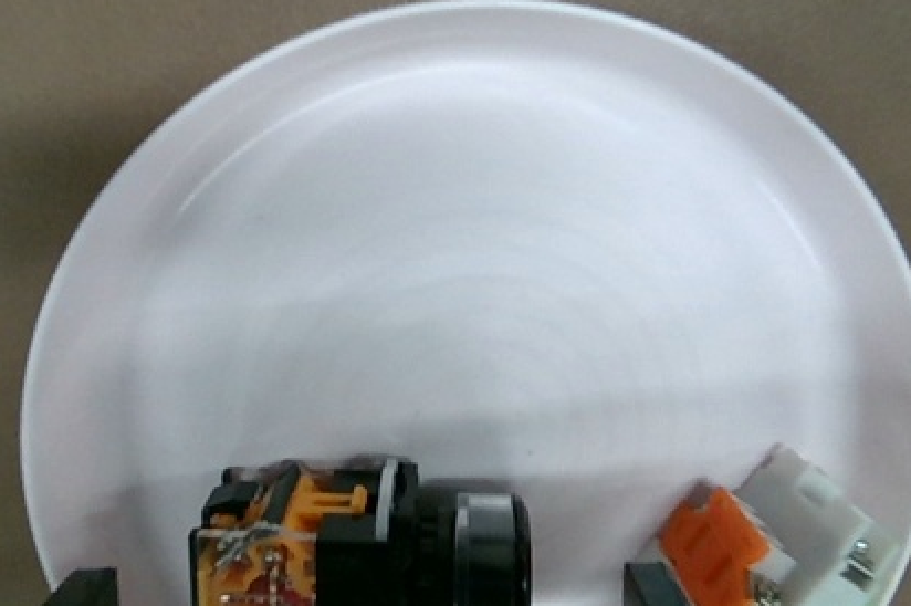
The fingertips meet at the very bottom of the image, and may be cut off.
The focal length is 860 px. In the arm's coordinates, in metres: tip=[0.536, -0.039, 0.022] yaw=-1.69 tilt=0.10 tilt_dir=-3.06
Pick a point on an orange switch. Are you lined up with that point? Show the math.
Orange switch: at (359, 571)
Where the gripper would land: (370, 580)
Error right in the image ≈ -0.002 m
Error up in the image ≈ 0.002 m
Image right, in the arm's axes = (cos(yaw), sin(yaw)) = (cos(-1.69), sin(-1.69)) = (-0.119, -0.993)
Image up, in the arm's axes = (-sin(yaw), cos(yaw)) = (0.993, -0.119)
Move = error right × image right + error up × image up = -0.002 × (-0.119, -0.993) + 0.002 × (0.993, -0.119) = (0.002, 0.002) m
Goal = tip + move = (0.536, -0.039) + (0.002, 0.002) = (0.538, -0.037) m
Length of the move = √(0.002² + 0.002²) = 0.003 m
Lined up (within 0.02 m)? 0.003 < 0.02, so yes
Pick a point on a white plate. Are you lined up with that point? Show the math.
White plate: at (467, 224)
Where the gripper would land: (370, 580)
Error right in the image ≈ 0.020 m
Error up in the image ≈ 0.065 m
Image right, in the arm's axes = (cos(yaw), sin(yaw)) = (cos(-1.69), sin(-1.69)) = (-0.119, -0.993)
Image up, in the arm's axes = (-sin(yaw), cos(yaw)) = (0.993, -0.119)
Move = error right × image right + error up × image up = 0.020 × (-0.119, -0.993) + 0.065 × (0.993, -0.119) = (0.062, -0.028) m
Goal = tip + move = (0.536, -0.039) + (0.062, -0.028) = (0.598, -0.067) m
Length of the move = √(0.062² + (-0.028)²) = 0.068 m
Lined up (within 0.02 m)? 0.068 ≥ 0.02, so no
